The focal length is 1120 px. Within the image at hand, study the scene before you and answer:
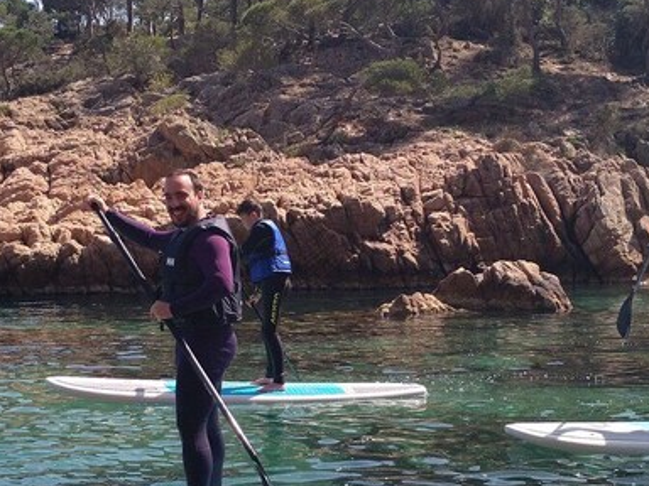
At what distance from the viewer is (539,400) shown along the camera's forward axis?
12677mm

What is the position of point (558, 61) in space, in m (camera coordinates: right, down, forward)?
(10.37, -8.05, 50.53)

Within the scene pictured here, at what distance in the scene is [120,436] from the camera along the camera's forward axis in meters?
10.6

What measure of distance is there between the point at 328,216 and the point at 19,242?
31.3 ft

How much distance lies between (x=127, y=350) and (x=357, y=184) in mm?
17962

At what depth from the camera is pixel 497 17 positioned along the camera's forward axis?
5271cm

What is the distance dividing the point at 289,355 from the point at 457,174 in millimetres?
19105

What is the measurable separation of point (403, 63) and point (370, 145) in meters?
5.65

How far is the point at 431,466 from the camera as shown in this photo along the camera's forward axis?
30.6 ft

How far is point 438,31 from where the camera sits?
173 feet

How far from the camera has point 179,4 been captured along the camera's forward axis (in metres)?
61.4

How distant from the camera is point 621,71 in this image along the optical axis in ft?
162

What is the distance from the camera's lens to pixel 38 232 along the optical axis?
34.1 meters

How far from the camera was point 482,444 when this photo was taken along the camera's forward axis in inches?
402

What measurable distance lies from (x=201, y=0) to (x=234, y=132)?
21.8 m

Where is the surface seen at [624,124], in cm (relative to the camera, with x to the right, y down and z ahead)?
(1109, -439, 4214)

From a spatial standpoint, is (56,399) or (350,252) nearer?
(56,399)

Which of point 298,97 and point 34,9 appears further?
point 34,9

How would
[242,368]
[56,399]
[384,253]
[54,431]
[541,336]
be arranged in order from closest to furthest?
[54,431] < [56,399] < [242,368] < [541,336] < [384,253]

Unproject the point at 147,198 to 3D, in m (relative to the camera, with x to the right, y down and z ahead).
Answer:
(-5.73, -1.45, 36.08)

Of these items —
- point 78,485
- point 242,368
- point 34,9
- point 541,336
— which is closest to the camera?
point 78,485

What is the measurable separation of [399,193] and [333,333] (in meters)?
14.6

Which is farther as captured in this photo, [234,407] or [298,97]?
[298,97]
